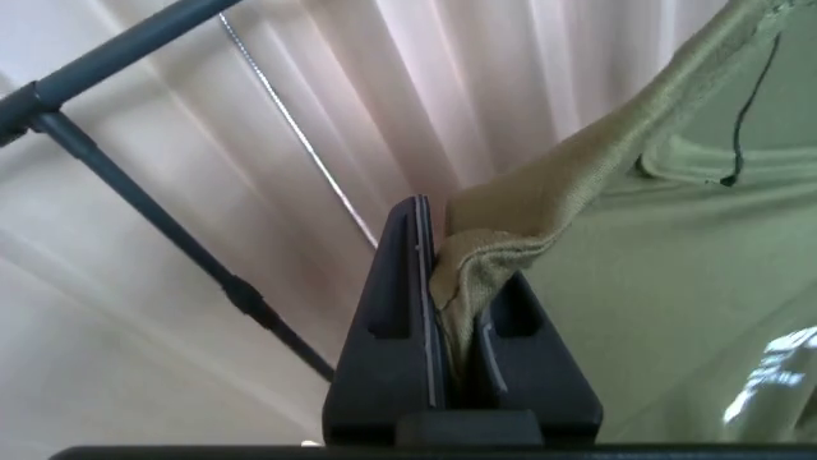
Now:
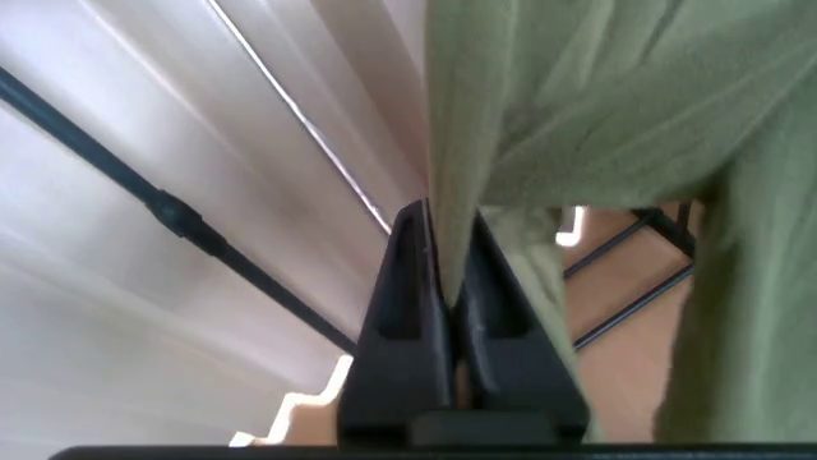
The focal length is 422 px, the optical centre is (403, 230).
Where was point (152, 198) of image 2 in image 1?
[227, 282]
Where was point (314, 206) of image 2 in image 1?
[350, 276]
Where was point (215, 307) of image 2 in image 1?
[250, 357]
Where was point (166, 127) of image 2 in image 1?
[237, 207]
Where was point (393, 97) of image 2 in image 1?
[431, 192]
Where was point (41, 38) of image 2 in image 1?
[157, 141]
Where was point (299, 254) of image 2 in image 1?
[331, 317]
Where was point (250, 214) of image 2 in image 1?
[294, 279]
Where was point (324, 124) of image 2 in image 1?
[369, 214]
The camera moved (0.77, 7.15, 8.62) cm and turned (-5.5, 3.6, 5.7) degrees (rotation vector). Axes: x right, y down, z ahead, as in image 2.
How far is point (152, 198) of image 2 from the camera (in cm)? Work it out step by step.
In image 1: (227, 282)
Lens distortion: small
With the camera's turn undone = (227, 282) rotated by (5.5, -3.6, -5.7) degrees = (201, 261)
Disparity in y = 261 - 198 = 63 px
Pixels from centre = 261 - 230 = 31 px
Depth = (focal length * move down - pixels from centre * move ahead) / disparity = (422 * 7.15 - 31 * 8.62) / 63 = (3017.3 - 267.22) / 63 = 2750.08 / 63 = 43.7 cm
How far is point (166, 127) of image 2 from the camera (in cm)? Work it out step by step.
In image 1: (237, 207)
Lens distortion: small
With the camera's turn undone = (237, 207) rotated by (5.5, -3.6, -5.7) degrees = (200, 184)
Disparity in y = 184 - 127 = 57 px
Pixels from centre = 184 - 230 = -46 px
Depth = (focal length * move down - pixels from centre * move ahead) / disparity = (422 * 7.15 - (-46) * 8.62) / 57 = (3017.3 - (-396.52)) / 57 = 3413.82 / 57 = 59.9 cm
